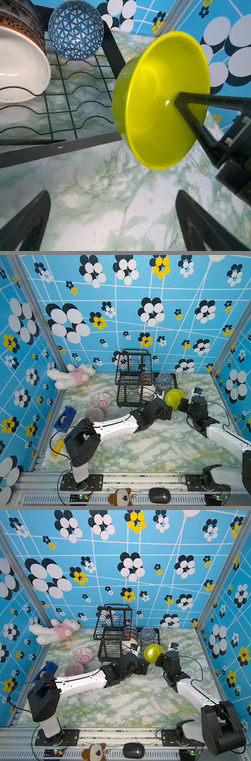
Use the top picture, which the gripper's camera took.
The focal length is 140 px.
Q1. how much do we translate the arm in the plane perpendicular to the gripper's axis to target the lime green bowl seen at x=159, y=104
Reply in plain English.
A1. 0.061 metres to the right and 0.024 metres up in the end effector's frame.

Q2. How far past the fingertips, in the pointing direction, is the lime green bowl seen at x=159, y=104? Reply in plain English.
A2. 0.100 metres forward.

